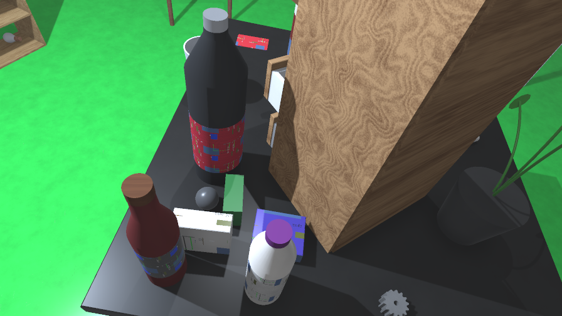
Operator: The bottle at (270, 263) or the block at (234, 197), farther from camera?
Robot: The block.
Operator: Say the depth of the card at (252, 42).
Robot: Approx. 91.5cm.
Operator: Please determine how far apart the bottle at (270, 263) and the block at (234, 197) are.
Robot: Approx. 18.3cm.
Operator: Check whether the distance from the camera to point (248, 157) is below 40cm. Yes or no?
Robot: No.
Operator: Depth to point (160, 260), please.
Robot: Approx. 42.1cm.
